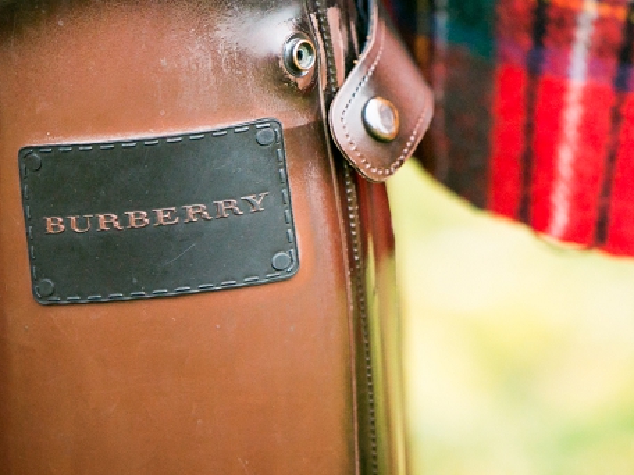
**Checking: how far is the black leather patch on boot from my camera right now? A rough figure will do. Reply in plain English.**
Along the camera's viewing axis, the black leather patch on boot is 42 cm out.

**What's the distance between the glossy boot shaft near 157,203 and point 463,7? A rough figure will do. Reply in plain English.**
The actual distance between the glossy boot shaft near 157,203 and point 463,7 is close to 19 cm.

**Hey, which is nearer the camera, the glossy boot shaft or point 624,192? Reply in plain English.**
Comparing how far the glossy boot shaft and point 624,192 are from the camera, the nearer is the glossy boot shaft.

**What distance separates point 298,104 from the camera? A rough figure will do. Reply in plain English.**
The z-distance from the camera to point 298,104 is 44 cm.

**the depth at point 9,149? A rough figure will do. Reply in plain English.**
The distance from the camera to point 9,149 is 43 cm.

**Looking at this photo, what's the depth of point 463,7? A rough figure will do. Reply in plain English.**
Along the camera's viewing axis, point 463,7 is 57 cm out.

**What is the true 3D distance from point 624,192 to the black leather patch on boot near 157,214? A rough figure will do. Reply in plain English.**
Measured in 3D, the distance from point 624,192 to the black leather patch on boot near 157,214 is 20 cm.

